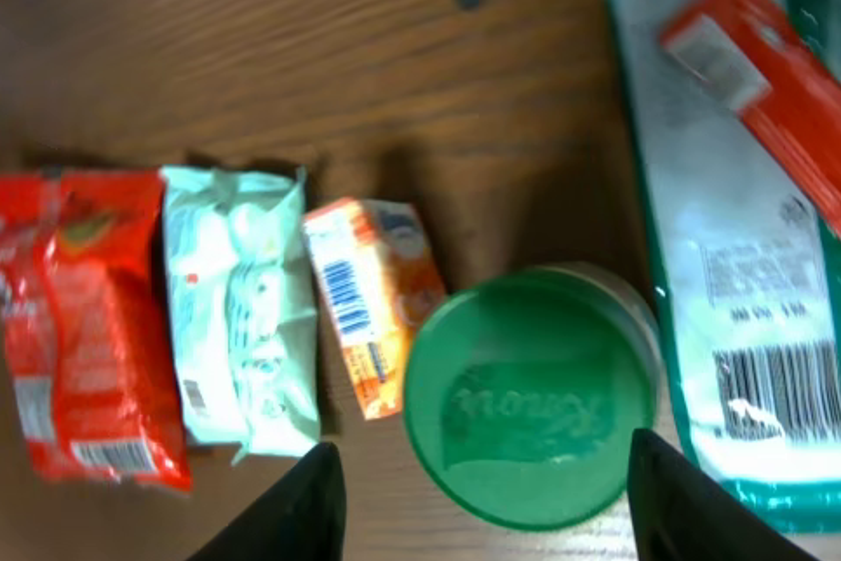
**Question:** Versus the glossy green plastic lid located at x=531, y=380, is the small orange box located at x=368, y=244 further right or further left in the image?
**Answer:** left

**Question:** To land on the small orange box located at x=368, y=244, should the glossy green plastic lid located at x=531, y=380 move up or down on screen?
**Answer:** up

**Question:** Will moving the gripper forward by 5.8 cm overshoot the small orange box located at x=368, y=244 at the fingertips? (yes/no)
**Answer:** No

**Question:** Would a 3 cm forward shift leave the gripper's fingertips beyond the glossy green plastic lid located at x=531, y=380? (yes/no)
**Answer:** No

